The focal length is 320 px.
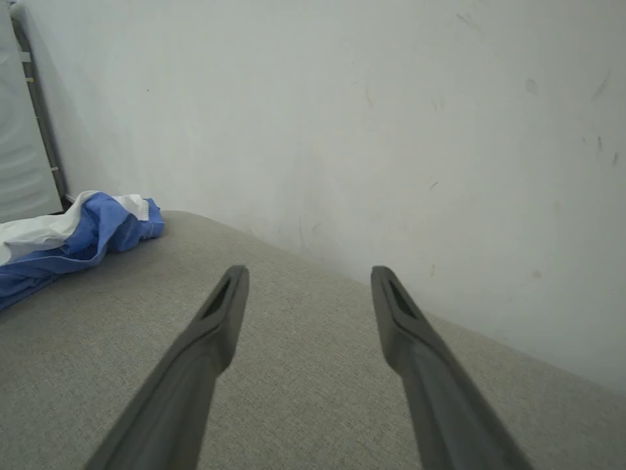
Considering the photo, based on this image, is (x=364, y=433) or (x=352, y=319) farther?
(x=352, y=319)

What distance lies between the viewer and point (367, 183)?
0.51 m

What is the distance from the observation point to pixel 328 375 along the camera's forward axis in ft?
0.89

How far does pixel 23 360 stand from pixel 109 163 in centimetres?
105.7

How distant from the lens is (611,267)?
34.5 centimetres

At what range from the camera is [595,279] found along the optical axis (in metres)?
0.36

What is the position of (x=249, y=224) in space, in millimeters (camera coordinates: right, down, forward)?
(-147, -24, 731)

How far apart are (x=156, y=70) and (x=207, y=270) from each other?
2.024 feet

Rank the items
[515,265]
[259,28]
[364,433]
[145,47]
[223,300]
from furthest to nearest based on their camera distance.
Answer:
[145,47] → [259,28] → [515,265] → [364,433] → [223,300]

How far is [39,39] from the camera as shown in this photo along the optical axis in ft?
3.95

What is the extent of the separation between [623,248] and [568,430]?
0.21 meters

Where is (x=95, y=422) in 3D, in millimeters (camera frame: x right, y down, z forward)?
(-154, 133, 221)

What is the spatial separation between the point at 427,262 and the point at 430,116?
20.7 centimetres

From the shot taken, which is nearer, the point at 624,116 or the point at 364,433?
the point at 364,433

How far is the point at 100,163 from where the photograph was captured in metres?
1.18

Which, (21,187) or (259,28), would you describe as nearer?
(259,28)

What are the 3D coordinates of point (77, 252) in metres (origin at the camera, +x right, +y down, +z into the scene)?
(-0.285, 0.021, 0.382)

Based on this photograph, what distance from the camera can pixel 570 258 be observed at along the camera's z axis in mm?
368

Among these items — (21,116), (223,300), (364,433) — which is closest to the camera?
(223,300)

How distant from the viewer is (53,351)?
276 millimetres

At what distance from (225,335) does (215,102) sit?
68.4cm

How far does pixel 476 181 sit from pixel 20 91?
5.597 feet

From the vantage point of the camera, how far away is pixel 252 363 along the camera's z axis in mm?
275
